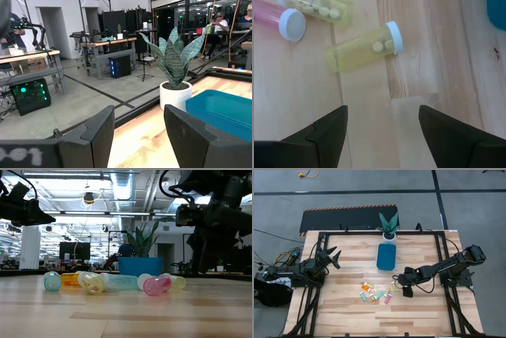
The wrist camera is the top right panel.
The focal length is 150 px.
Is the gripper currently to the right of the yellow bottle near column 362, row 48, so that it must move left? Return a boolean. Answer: True
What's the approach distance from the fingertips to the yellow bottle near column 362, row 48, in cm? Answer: 5.0 centimeters.
